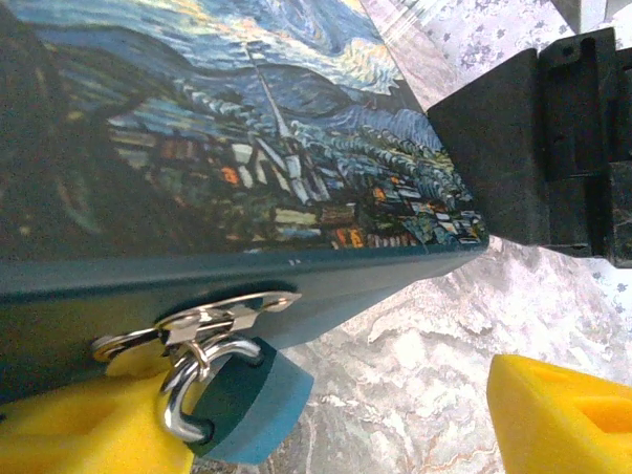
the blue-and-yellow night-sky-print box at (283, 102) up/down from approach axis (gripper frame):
up: 58 mm
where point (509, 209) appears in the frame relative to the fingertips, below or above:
above
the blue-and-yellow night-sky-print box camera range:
81 mm
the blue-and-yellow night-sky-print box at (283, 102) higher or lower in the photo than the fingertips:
higher
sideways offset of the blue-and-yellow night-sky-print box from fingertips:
left: 13 mm
